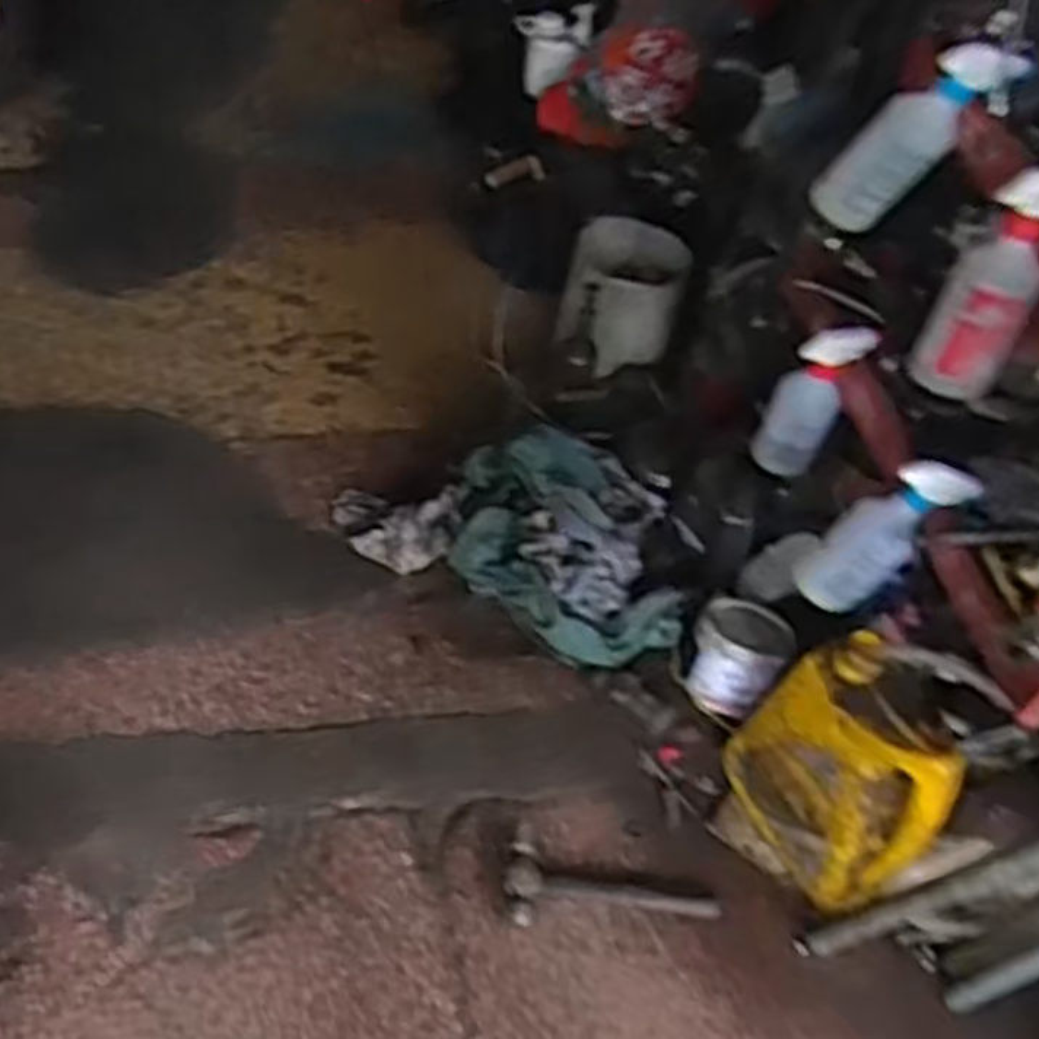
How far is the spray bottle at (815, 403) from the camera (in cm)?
146.0
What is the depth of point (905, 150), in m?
1.15
